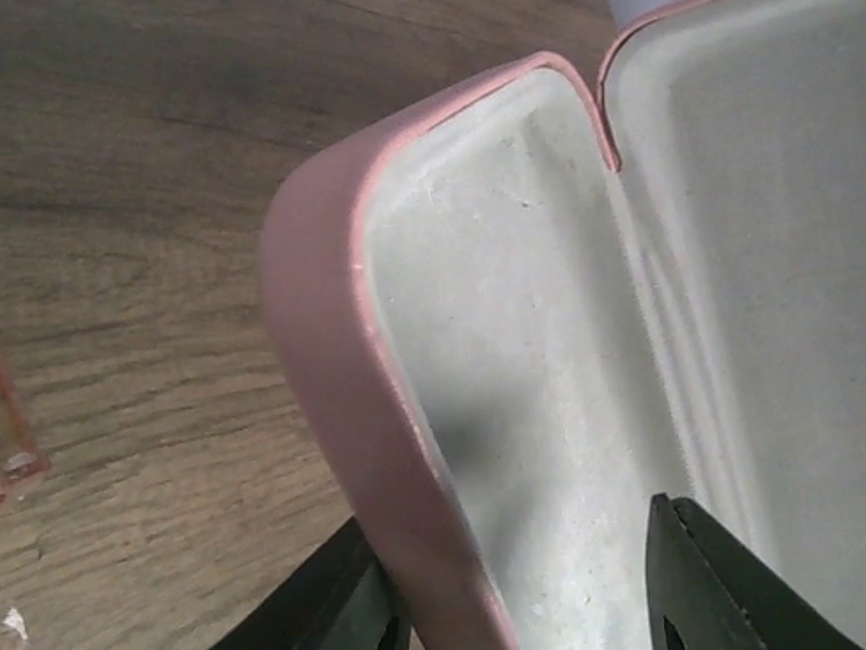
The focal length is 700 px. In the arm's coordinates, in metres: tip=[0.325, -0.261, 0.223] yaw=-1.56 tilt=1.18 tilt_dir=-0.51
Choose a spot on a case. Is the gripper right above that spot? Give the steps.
Case: at (532, 386)
Spot straight below the gripper: (9, 611)
Gap right in the image ≈ 0.015 m
Gap up in the image ≈ 0.030 m
Image right, in the arm's axes = (cos(yaw), sin(yaw)) = (cos(-1.56), sin(-1.56)) = (0.011, -1.000)
Image up, in the arm's axes = (-sin(yaw), cos(yaw)) = (1.000, 0.011)
Move = gap right · image right + gap up · image up = 0.015 · (0.011, -1.000) + 0.030 · (1.000, 0.011) = (0.030, -0.015) m
New position = tip + move = (0.325, -0.261) + (0.030, -0.015) = (0.355, -0.276) m
Distance to move = √(0.030² + (-0.015)²) = 0.034 m
Lined up (within 0.02 m)? 0.034 ≥ 0.02, so no
